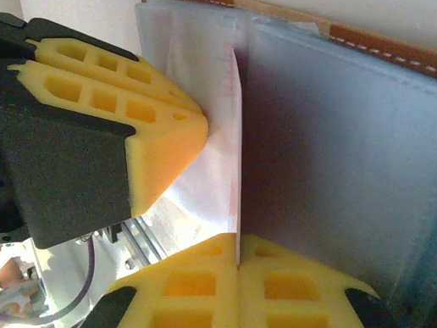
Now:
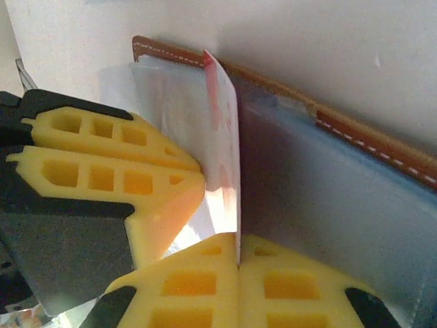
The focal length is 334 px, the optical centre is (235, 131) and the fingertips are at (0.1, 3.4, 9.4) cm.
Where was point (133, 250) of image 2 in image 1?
[131, 175]
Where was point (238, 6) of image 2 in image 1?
out of view
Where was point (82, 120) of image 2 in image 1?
[87, 52]
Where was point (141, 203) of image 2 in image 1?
[142, 128]
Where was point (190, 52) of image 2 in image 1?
out of view
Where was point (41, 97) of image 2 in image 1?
[47, 26]
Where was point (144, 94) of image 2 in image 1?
[150, 38]
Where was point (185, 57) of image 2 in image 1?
out of view
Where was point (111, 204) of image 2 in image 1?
[112, 123]
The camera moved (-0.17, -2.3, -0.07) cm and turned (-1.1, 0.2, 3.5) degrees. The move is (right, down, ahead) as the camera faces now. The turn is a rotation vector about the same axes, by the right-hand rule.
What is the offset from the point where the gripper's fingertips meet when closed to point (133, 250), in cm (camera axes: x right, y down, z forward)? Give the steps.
Match in image 1: (131, 175)
Lens distortion: small
Without the rotation = (131, 175) rotated by (1.1, -0.2, -3.5) degrees = (133, 175)
Disparity in y = 175 - 250 = -75 px
Pixels from centre = 175 - 131 = 44 px
Depth = (focal length * move down - pixels from centre * move ahead) / disparity = (334 * (-2.3) - 44 * (-0.07)) / (-75) = (-768.2 - (-3.08)) / (-75) = -765.12 / (-75) = 10.2 cm
Right of the camera = (x - centre x) * depth / focal length = (133 - 235) * 10.2 / 334 = -3.1 cm
Down from the camera = (y - centre y) * depth / focal length = (250 - 131) * 10.2 / 334 = 3.6 cm
From the fingertips = (right, down, depth) - fingertips = (-3.1, 3.6, 10.2) - (0.1, 3.4, 9.4) = (-3.2, 0.2, 0.8) cm
Between the fingers? maybe
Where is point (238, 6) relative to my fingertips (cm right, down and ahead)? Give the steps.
Match in image 1: out of view, so can't triangulate
Estimated depth ~ 9.7 cm
Right of the camera = (x - centre x) * depth / focal length = (238 - 235) * 9.7 / 334 = 0.1 cm
Down from the camera = (y - centre y) * depth / focal length = (6 - 131) * 9.7 / 334 = -3.6 cm
From the fingertips = (right, down, depth) - fingertips = (0.1, -3.6, 9.7) - (0.1, 3.4, 9.4) = (0.0, -7.0, 0.3) cm
Between the fingers? no
